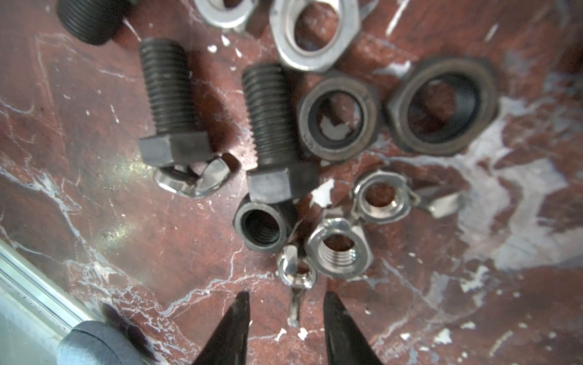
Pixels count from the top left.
Horizontally in the camera view, the space between the small shiny silver nut at (375,214) and the dark nut at (264,223) lies on which side of the small shiny silver nut at (375,214), right or left?
Answer: left
If something were placed exactly halfway between the dark nut at (264,223) and the small shiny silver nut at (375,214), would it appear to the right of the dark nut at (264,223)?
Answer: yes
